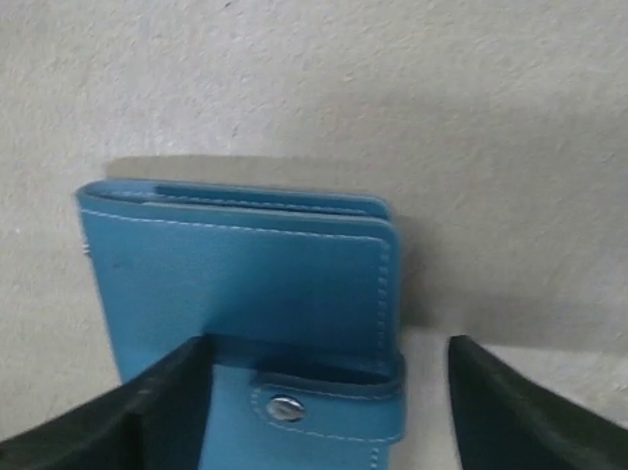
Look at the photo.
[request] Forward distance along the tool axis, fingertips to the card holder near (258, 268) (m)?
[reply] 0.006
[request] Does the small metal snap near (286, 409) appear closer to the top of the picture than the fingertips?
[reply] Nope
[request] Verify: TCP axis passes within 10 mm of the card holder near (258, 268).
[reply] Nope
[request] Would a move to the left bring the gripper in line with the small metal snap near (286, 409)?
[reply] Yep
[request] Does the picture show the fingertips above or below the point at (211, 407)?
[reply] Above
